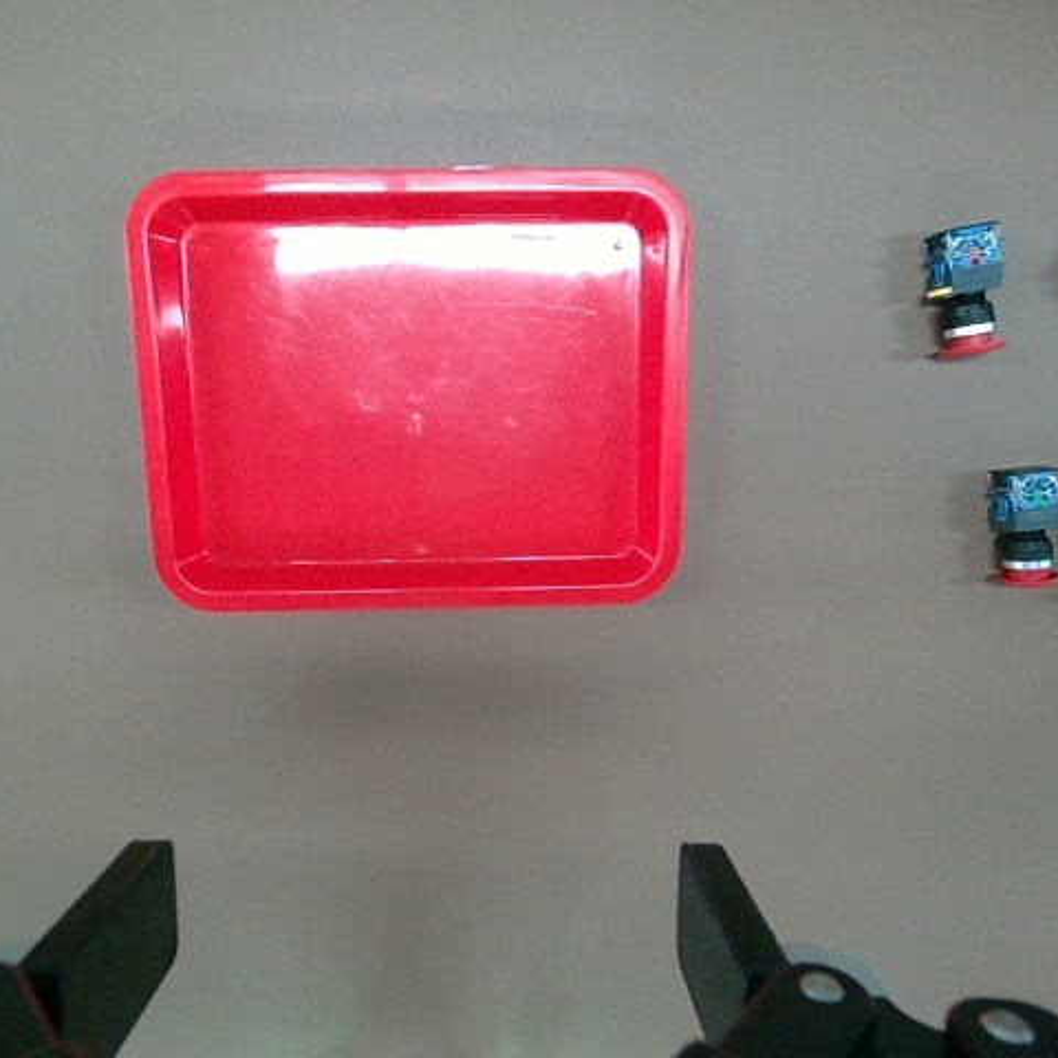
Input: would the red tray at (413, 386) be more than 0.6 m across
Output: nope
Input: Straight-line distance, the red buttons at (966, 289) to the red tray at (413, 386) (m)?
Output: approx. 0.345 m
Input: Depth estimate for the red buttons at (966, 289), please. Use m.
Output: approx. 0.518 m
